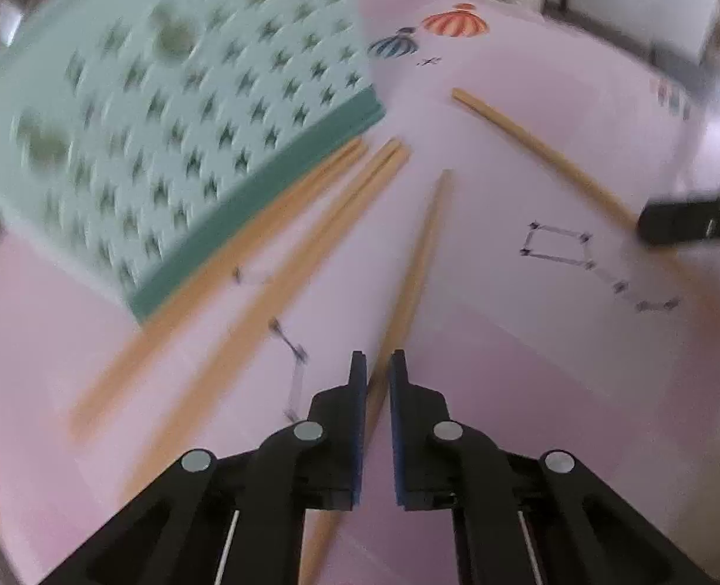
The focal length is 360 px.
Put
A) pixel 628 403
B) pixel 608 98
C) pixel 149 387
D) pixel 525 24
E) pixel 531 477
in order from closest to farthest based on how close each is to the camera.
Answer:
pixel 531 477
pixel 628 403
pixel 149 387
pixel 608 98
pixel 525 24

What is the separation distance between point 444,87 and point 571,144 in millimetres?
92

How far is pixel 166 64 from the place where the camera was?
9.4 centimetres

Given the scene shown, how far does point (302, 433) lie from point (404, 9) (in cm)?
37.7

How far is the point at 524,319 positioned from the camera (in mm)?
136

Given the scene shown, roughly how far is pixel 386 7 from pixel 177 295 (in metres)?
0.34

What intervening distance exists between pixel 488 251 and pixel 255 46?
0.13 meters

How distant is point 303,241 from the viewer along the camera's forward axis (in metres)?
0.17

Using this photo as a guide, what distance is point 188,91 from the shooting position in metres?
0.11

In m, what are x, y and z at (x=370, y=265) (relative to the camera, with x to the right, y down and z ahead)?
(0.005, -0.012, 0.160)

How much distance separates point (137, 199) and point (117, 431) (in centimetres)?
11.7

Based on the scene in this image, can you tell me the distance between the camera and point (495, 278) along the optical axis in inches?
5.73

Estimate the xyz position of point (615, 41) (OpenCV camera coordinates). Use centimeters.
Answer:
(108.3, -106.6, 96.2)

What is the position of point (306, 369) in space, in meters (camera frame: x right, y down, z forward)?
(-0.022, 0.032, 0.144)

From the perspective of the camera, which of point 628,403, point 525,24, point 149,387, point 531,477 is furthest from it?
point 525,24

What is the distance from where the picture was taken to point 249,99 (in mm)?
130

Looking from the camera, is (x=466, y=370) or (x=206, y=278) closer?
(x=466, y=370)

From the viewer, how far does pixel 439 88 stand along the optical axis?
0.681 feet

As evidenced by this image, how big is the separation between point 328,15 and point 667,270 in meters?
0.20

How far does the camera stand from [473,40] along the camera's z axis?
23.3cm

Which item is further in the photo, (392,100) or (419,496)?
(392,100)

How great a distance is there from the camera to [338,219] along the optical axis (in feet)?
0.57

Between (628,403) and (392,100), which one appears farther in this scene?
(392,100)
